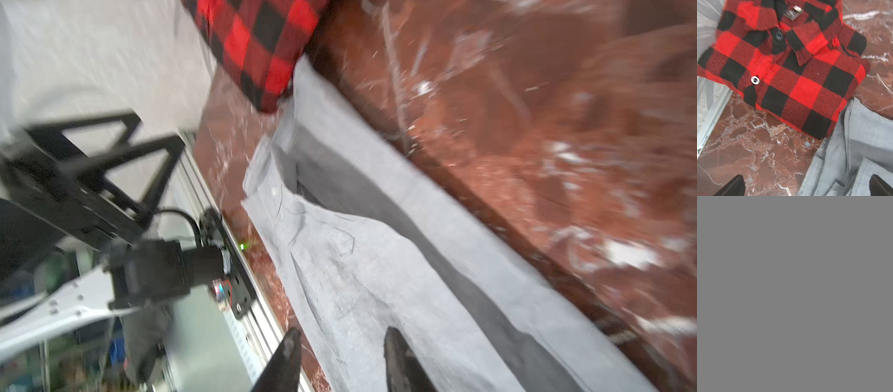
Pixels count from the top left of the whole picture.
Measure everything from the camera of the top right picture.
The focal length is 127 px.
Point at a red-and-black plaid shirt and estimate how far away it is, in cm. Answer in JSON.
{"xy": [783, 72], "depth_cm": 20.5}
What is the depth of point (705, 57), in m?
0.229
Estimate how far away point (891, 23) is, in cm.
29.0
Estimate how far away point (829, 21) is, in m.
0.202
